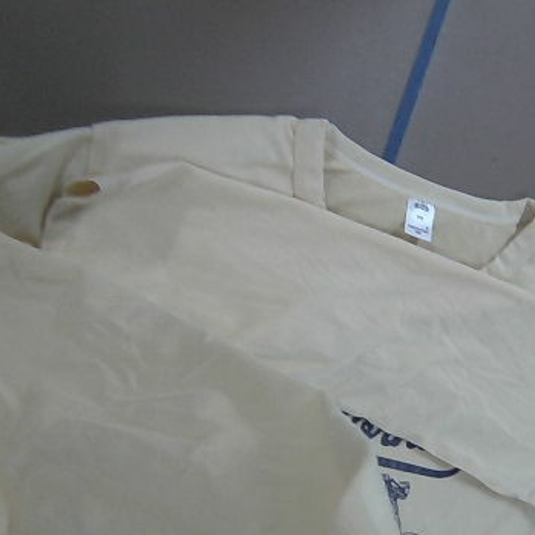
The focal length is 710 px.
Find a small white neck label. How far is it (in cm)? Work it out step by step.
Location: (420, 215)
Edge pixels: (417, 238), (422, 202)
Size in pixels = √((422 - 417)² + (238 - 202)²) = 36 px
Physical size ≈ 2.4 cm
Depth = focal length · physical size / size in pixels = 710 · 2.4 / 36 = 47.3 cm
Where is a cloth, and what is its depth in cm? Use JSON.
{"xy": [505, 380], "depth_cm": 50.1}
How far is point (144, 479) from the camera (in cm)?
28.4
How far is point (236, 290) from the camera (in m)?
0.414
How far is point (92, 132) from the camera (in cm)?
37.7
